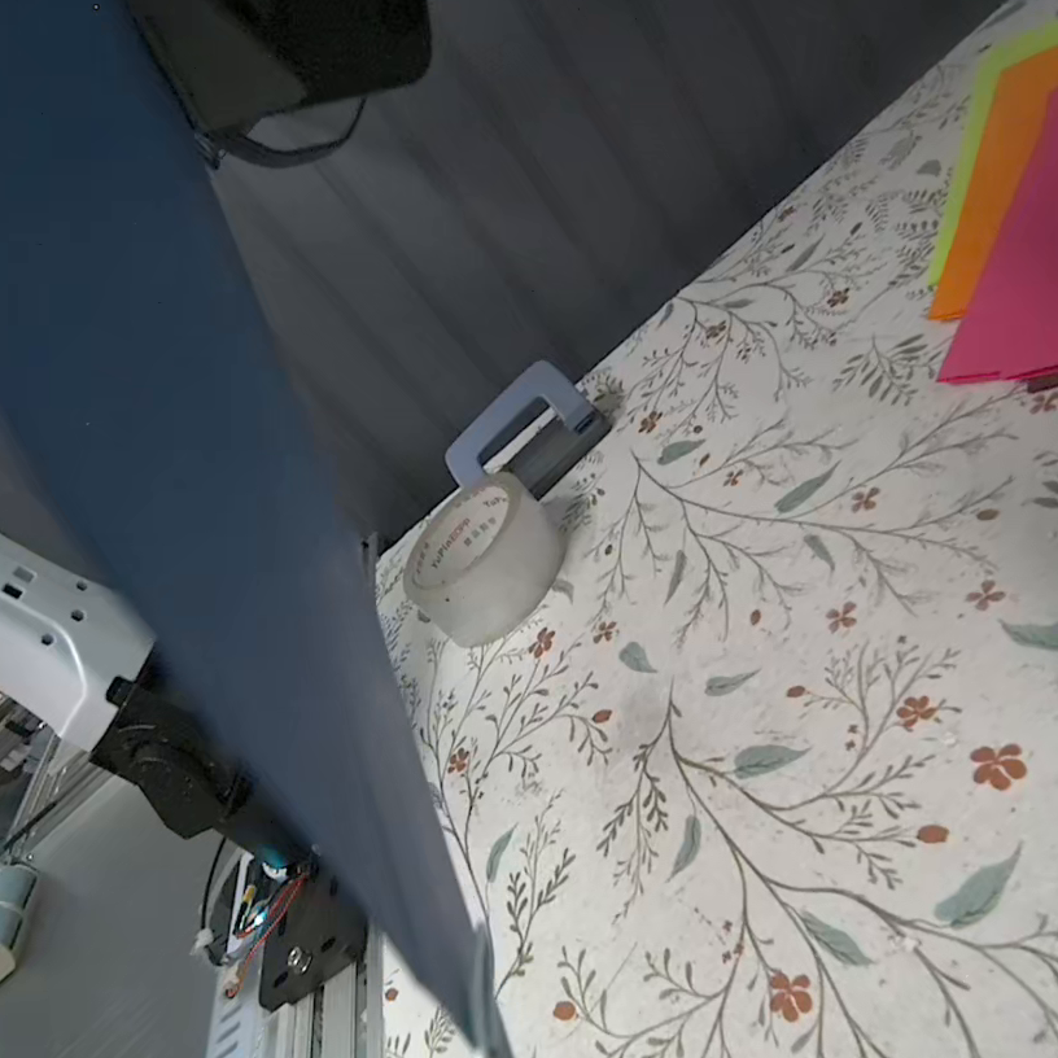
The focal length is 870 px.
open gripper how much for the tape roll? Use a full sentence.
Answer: Side to side, the width of the tape roll is about 3.6 inches.
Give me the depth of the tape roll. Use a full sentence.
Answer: The tape roll appears at a camera distance of 19.8 inches.
